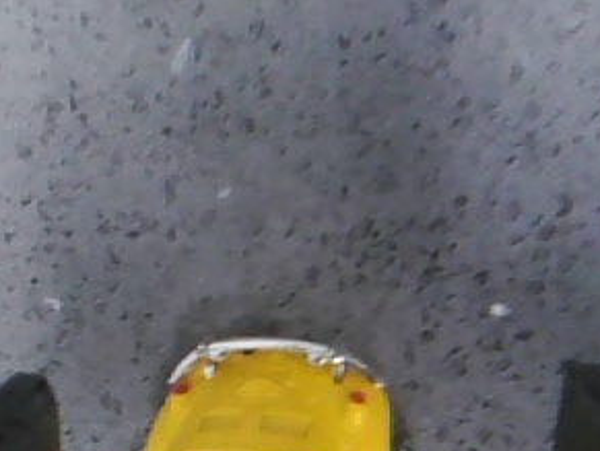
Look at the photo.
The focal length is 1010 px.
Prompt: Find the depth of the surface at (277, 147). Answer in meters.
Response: The surface at (277, 147) is at a depth of 0.183m.

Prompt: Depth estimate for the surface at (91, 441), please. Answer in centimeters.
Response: The range from the camera to the surface at (91, 441) is 19.7cm.

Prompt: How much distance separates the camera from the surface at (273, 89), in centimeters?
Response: The distance between the lens and the surface at (273, 89) is 18.3cm.

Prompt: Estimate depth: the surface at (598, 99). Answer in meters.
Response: Along the camera's viewing axis, the surface at (598, 99) is 0.167m out.

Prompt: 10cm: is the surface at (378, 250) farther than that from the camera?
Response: Yes.

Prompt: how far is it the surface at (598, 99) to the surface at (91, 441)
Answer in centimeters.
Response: The segment joining the surface at (598, 99) and the surface at (91, 441) has a length of 11.3cm.

